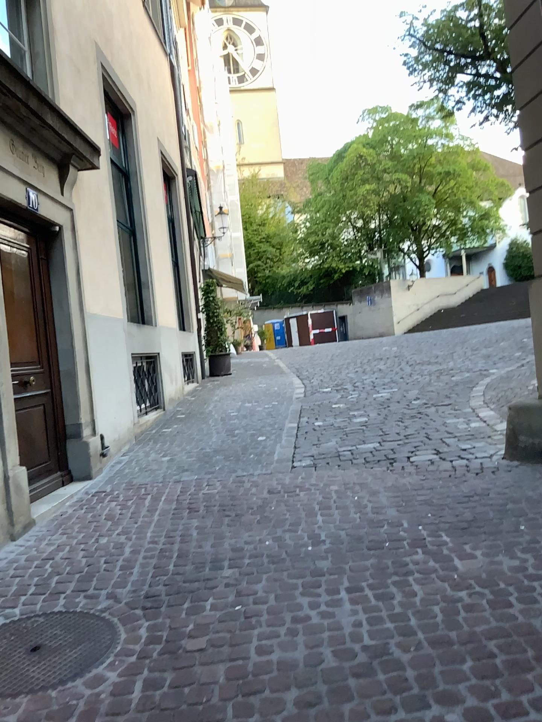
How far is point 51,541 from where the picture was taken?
3861 millimetres

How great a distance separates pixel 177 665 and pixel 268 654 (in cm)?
37

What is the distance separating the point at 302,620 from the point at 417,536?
104 cm

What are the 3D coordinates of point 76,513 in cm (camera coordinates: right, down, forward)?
(-142, 117, 441)

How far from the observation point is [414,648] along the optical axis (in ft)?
7.58

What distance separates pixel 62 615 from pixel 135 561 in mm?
620

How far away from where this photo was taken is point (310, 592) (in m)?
2.88

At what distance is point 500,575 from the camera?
2.79 m

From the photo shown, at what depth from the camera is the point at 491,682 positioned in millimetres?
2070

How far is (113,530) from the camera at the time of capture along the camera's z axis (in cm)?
400

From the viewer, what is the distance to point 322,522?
3.79 meters

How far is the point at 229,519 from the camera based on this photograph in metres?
4.02

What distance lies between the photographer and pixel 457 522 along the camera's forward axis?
355 centimetres

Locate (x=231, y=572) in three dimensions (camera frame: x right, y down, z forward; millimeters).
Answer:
(-204, 1168, 3203)

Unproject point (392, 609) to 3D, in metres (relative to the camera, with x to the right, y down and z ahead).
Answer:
(0.53, 1.11, 2.61)
